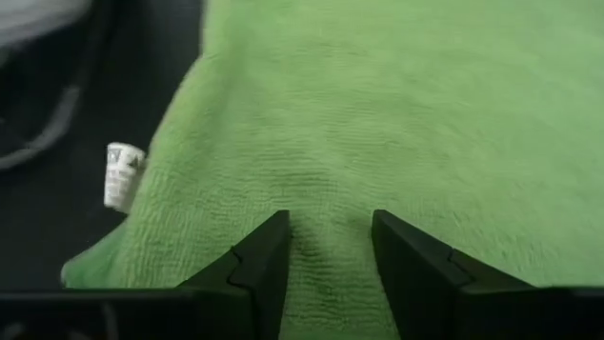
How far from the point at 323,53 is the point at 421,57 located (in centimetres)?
5.2

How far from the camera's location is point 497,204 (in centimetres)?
12.5

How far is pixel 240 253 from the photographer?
0.236ft

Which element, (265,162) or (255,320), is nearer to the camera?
(255,320)

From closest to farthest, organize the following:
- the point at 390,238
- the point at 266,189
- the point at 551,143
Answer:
the point at 390,238 → the point at 266,189 → the point at 551,143

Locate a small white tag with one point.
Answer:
(121,174)

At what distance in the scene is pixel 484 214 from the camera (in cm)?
12.2

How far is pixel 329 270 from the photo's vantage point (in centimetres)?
10.4

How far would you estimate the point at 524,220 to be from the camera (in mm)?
122

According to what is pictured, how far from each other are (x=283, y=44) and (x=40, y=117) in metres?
0.112

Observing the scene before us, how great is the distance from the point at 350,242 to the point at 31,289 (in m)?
0.106

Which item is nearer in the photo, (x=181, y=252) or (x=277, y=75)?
(x=181, y=252)

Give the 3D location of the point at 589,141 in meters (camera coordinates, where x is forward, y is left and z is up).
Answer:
(0.142, -0.135, 0.013)

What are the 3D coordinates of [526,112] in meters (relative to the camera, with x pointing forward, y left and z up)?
(0.148, -0.109, 0.028)

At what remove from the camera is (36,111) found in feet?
0.436

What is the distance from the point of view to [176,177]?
11.0 centimetres

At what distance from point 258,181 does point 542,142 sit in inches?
5.16

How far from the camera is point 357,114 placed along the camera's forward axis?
13.8 cm
